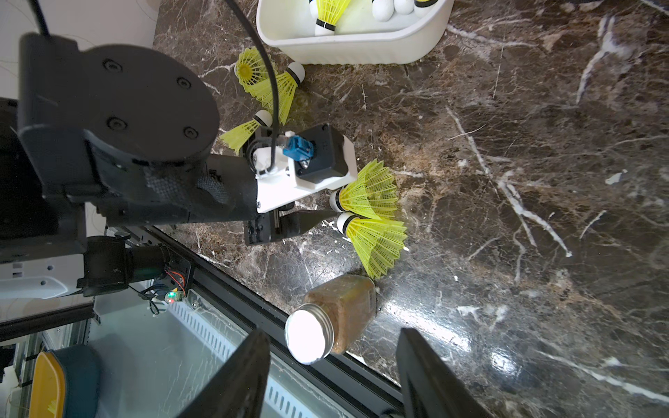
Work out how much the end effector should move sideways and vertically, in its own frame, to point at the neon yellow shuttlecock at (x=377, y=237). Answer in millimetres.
right by 47 mm / down by 54 mm
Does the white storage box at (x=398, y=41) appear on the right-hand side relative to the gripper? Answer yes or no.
yes
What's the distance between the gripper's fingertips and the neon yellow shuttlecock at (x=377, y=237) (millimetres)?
170 mm
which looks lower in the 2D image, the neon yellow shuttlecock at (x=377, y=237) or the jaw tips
the jaw tips
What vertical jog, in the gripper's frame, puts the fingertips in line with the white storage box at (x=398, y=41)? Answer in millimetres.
up by 122 mm
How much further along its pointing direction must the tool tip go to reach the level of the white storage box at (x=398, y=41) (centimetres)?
21.0 cm
